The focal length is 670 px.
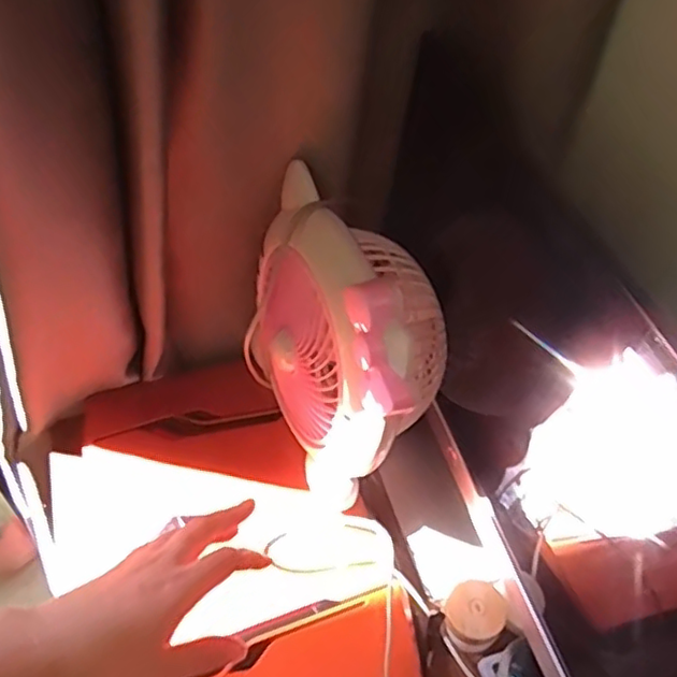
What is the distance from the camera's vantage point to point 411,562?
0.669 metres

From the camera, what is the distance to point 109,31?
0.435m

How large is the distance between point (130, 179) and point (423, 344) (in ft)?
0.885

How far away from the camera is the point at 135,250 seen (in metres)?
0.579

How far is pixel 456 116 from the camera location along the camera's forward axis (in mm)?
628

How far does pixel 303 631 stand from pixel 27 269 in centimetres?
38.3

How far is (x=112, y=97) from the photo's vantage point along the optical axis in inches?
17.96

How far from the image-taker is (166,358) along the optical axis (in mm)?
757

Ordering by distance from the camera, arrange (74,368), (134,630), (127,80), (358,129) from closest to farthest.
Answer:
1. (134,630)
2. (127,80)
3. (358,129)
4. (74,368)

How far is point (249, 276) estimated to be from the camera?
702 millimetres

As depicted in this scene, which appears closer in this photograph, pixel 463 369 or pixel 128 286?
pixel 128 286

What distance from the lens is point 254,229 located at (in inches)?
26.15

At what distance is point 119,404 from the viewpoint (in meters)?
0.759

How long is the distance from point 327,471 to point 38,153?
0.386 m

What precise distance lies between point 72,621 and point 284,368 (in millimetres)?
303

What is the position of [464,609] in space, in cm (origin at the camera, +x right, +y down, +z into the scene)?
(11.3, 24.3, 60.5)

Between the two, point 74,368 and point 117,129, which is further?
point 74,368

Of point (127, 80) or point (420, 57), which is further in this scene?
point (420, 57)

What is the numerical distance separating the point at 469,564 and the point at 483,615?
0.064 m

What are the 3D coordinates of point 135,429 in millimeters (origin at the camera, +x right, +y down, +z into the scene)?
(-220, 99, 732)

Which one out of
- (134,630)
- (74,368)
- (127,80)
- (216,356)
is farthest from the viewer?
(216,356)

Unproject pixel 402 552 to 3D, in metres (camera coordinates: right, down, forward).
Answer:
(0.064, 0.214, 0.673)

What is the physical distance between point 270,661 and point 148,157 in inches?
16.89
